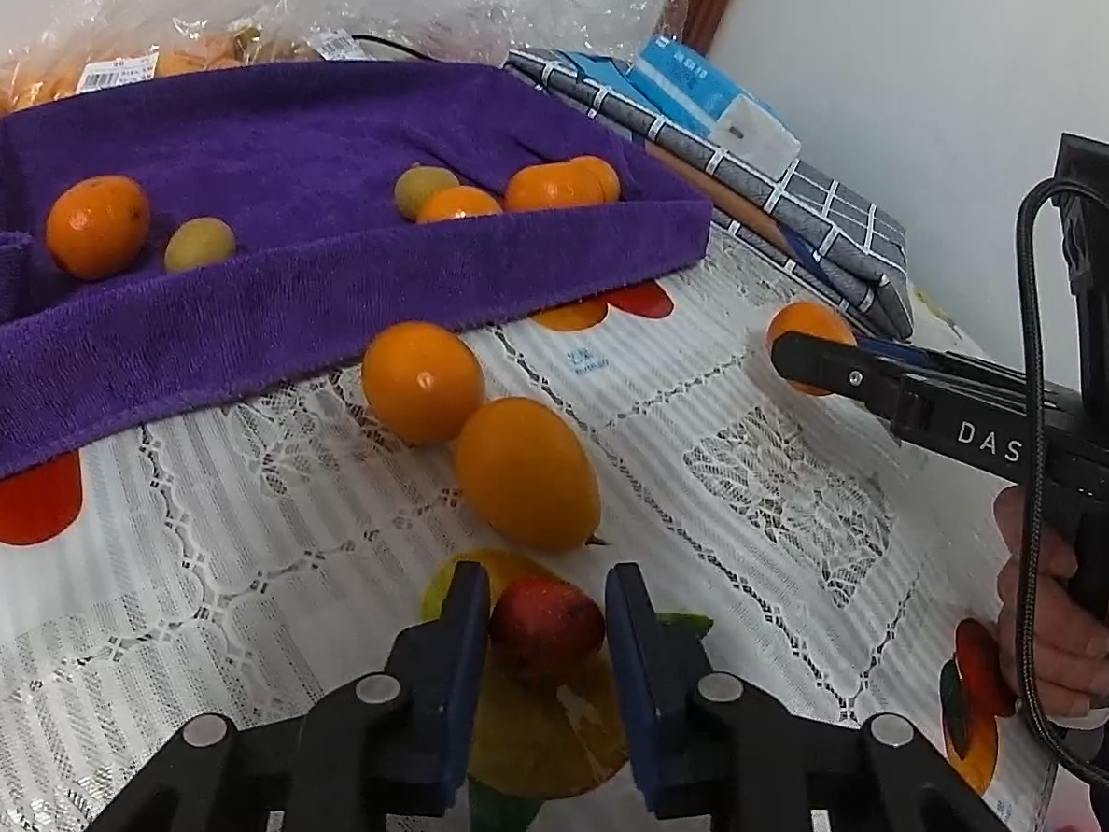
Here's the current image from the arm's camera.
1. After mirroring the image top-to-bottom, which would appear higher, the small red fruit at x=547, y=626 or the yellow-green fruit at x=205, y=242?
The small red fruit.
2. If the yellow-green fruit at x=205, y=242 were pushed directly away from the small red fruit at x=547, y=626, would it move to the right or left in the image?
Left.
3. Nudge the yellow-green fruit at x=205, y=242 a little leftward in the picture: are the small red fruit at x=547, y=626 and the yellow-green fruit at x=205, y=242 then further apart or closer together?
Further apart.
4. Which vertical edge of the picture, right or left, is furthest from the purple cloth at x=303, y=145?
Right.
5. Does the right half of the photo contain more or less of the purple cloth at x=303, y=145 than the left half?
Less.
